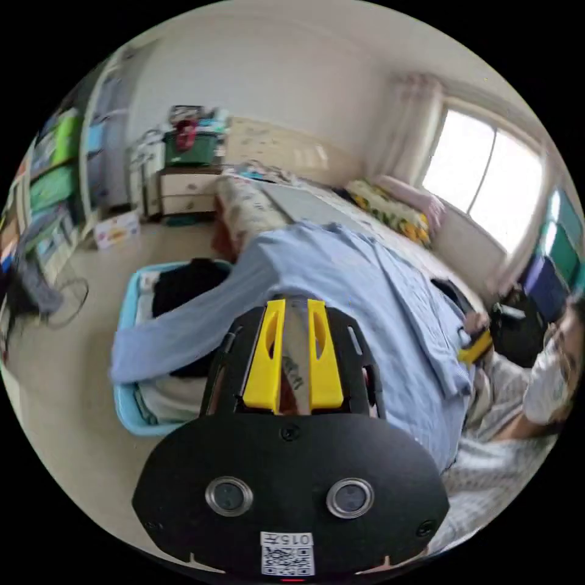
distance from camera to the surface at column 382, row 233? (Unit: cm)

123.4 centimeters, roughly.

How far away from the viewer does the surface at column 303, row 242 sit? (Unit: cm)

The camera is 59.3 centimeters from the surface at column 303, row 242.

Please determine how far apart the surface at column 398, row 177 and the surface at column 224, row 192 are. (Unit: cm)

Straight line: 278.3 centimeters.

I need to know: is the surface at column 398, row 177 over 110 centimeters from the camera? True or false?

true

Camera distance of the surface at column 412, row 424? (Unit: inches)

It's 8.1 inches away.

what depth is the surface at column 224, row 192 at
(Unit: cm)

Maybe 125.4 centimeters.

